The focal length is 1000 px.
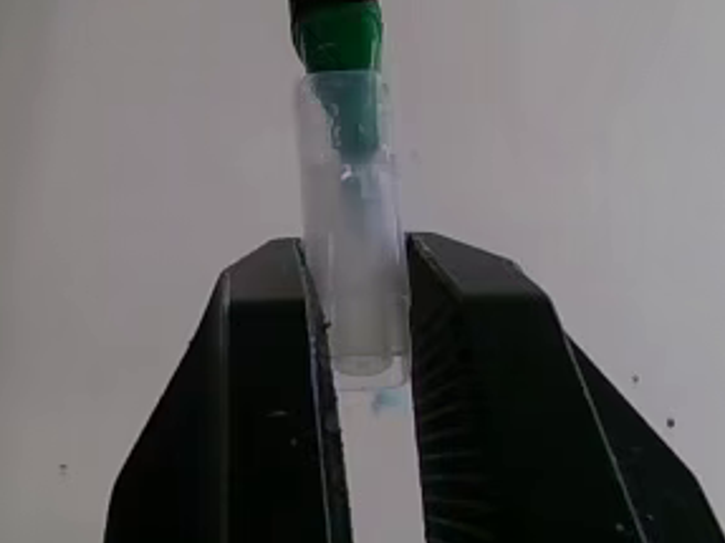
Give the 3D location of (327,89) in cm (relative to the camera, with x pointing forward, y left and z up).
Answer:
(10.1, 0.4, 1.8)

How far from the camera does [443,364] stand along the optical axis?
0.083 m

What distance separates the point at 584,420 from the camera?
0.234 feet

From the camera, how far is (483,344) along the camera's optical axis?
7.5 cm

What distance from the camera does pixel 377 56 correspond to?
105 millimetres

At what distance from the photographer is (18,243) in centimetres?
14.5

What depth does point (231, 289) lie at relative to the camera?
80mm

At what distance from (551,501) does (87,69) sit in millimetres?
121

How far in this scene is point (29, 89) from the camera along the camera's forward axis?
0.156m

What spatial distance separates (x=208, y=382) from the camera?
0.071 meters

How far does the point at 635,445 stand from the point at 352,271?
34 millimetres

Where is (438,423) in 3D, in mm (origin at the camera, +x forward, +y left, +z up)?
(83, -6, -12)

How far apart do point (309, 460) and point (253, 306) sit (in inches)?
0.60

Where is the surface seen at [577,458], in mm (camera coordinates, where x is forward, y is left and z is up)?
(69, -14, -12)

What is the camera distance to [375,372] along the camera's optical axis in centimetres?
9.7
